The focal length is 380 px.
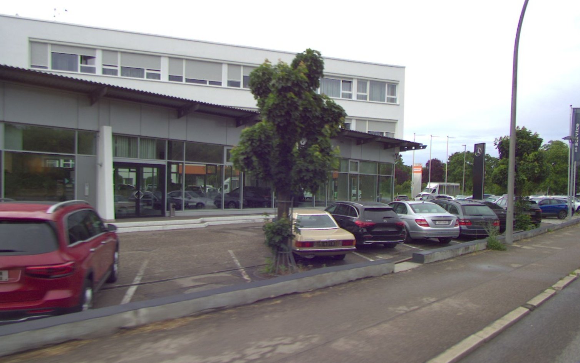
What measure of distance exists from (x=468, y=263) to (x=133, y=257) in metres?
7.99

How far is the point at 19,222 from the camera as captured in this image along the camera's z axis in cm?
423

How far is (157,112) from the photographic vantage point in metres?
16.7

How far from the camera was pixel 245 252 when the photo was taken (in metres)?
11.2

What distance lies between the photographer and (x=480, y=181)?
38200 mm

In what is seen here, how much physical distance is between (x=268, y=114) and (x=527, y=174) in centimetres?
1665

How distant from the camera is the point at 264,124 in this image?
797cm

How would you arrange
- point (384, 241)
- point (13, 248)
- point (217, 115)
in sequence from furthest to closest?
point (217, 115)
point (384, 241)
point (13, 248)

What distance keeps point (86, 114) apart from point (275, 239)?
10.6 metres

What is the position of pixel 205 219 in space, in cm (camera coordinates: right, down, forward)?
(-390, 170, 1742)

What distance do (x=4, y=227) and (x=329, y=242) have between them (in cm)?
700

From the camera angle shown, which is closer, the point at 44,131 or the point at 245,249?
the point at 245,249

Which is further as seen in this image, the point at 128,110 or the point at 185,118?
the point at 185,118

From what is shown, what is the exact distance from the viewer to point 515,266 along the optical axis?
27.0ft

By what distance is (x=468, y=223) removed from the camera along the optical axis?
1463 centimetres

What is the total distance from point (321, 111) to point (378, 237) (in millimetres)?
4703

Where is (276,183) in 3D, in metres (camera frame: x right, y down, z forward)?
(-0.32, 0.05, 8.52)

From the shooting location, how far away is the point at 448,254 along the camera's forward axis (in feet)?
29.3

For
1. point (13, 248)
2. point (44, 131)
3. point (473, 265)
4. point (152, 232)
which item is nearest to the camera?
point (13, 248)

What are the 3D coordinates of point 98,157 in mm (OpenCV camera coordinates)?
(-7758, -939, 14978)

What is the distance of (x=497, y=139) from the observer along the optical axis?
21712mm

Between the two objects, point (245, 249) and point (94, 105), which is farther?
point (94, 105)

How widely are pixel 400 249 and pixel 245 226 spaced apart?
7344 mm
